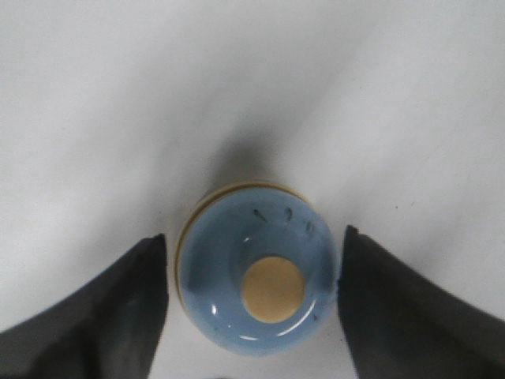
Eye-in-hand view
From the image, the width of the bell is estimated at two inches.
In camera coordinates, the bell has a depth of five inches.
